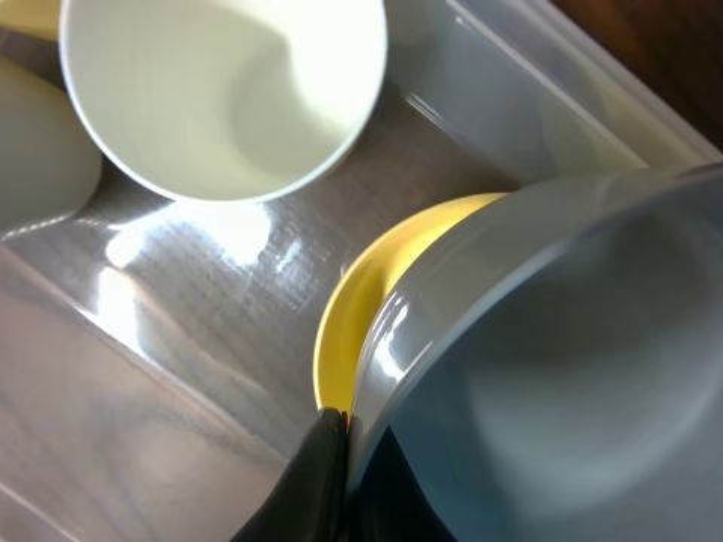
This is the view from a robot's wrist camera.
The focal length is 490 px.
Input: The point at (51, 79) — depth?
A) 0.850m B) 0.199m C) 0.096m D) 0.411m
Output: B
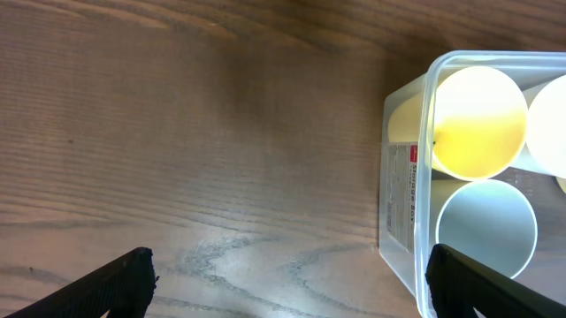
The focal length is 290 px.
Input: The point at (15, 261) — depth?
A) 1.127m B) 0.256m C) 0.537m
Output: B
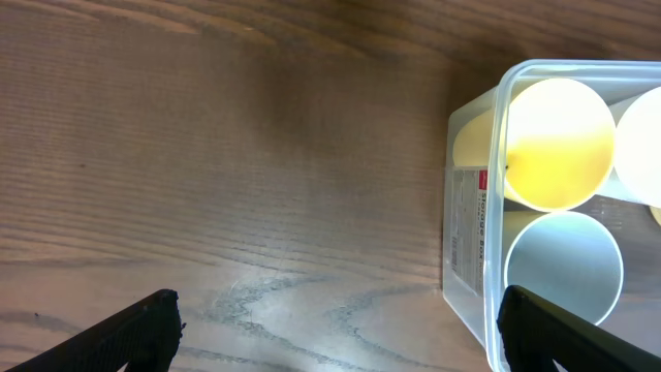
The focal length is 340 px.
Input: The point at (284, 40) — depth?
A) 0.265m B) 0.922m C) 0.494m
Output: A
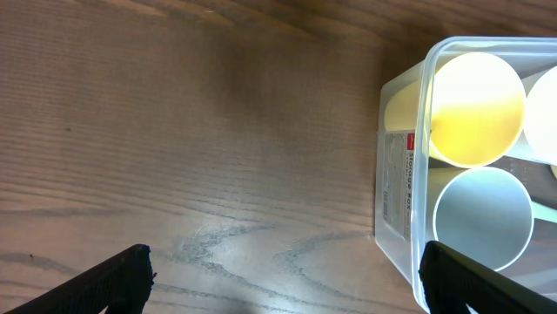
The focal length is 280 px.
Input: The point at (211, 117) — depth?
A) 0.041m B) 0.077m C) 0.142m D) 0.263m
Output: D
